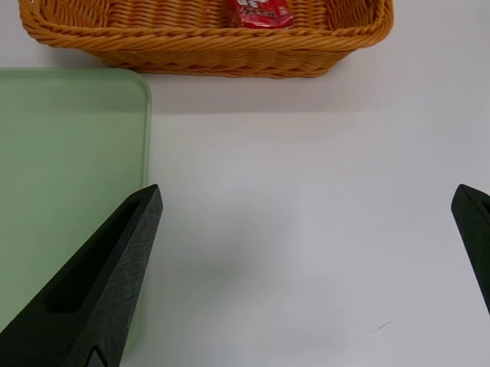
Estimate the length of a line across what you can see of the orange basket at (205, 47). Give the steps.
Real size ≈ 27.3 cm
Edges: (34, 39), (383, 39)
Apparent size = 383 - 34 = 349 px
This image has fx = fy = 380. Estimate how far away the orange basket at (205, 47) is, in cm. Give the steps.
Distance = focal length · real size / apparent size = 380 · 27.3 / 349 = 29.7 cm
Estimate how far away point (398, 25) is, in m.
0.422
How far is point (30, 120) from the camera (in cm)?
35.5
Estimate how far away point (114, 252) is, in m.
0.088
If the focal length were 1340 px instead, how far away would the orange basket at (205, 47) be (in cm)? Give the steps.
Distance = focal length · real size / apparent size = 1340 · 27.3 / 349 = 104.8 cm
